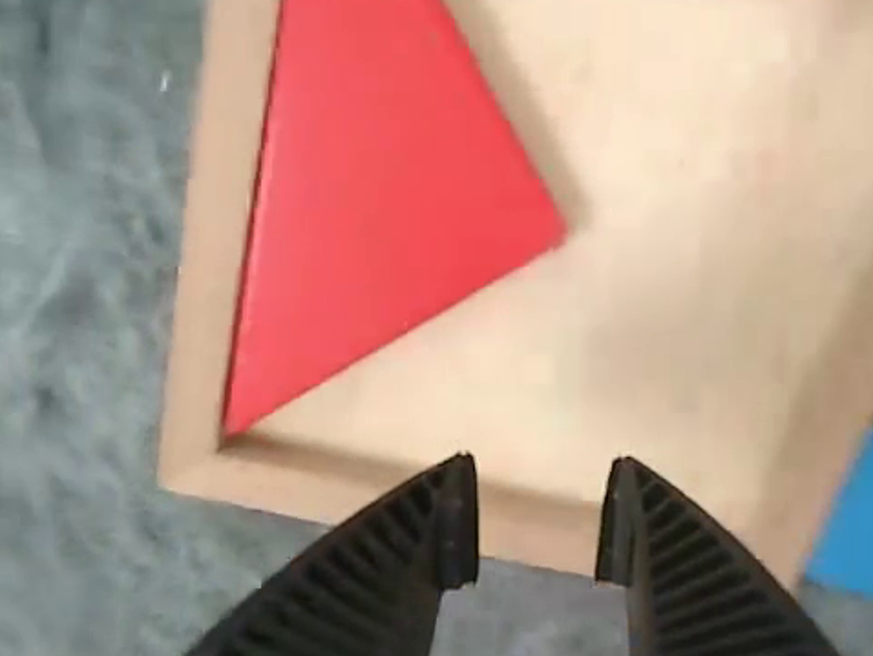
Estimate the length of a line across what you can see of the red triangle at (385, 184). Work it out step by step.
True size ~ 4.7 cm
Edge pixels: (260, 167), (553, 208)
Size in pixels = sqrt((553 - 260)**2 + (208 - 167)**2) = 296 px
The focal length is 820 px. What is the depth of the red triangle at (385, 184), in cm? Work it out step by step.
Depth = focal length * true size / size in pixels = 820 * 4.7 / 296 = 13.0 cm
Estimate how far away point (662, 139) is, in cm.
13.2
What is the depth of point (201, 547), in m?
0.160
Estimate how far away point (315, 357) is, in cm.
14.3
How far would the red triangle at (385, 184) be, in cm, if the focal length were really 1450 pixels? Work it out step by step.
Depth = focal length * true size / size in pixels = 1450 * 4.7 / 296 = 23.0 cm
